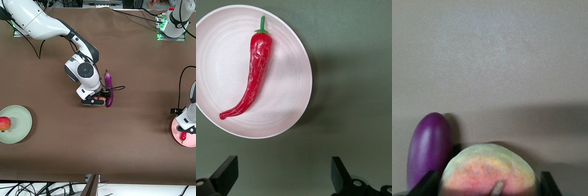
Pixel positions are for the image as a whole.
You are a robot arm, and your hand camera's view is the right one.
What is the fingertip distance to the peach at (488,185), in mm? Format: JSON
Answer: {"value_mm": 38}
